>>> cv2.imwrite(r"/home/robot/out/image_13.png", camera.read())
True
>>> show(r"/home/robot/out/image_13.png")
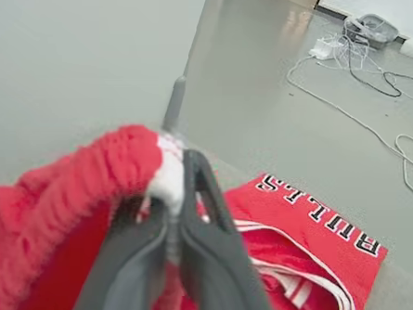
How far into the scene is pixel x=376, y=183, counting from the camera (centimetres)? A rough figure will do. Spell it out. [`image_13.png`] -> One hundred sixty-one centimetres
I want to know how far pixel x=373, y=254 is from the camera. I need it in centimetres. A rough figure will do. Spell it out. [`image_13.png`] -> Forty-nine centimetres
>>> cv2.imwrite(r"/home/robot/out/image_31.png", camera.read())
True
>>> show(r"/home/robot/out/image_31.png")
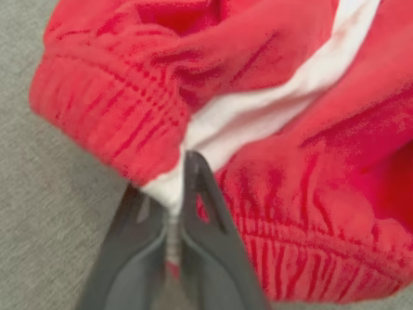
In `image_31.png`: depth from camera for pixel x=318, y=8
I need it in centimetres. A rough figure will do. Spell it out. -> Fifteen centimetres
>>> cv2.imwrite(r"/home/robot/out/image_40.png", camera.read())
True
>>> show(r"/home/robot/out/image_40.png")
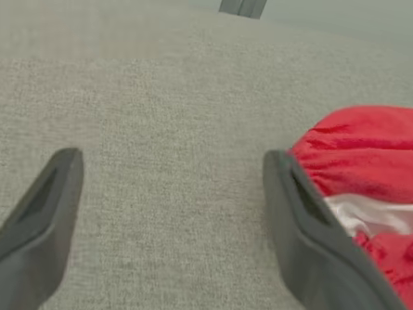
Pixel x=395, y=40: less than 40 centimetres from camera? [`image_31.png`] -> Yes
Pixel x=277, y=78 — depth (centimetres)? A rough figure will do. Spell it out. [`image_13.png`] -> Two hundred twenty-six centimetres
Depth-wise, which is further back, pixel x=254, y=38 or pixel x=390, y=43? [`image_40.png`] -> Pixel x=390, y=43
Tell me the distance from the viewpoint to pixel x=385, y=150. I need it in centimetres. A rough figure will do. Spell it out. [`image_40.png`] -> Twenty-two centimetres
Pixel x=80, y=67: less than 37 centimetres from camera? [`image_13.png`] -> No
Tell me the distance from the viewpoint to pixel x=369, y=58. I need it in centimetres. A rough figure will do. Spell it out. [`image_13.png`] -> Three hundred eleven centimetres
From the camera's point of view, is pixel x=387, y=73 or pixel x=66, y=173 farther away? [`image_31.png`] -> Pixel x=66, y=173
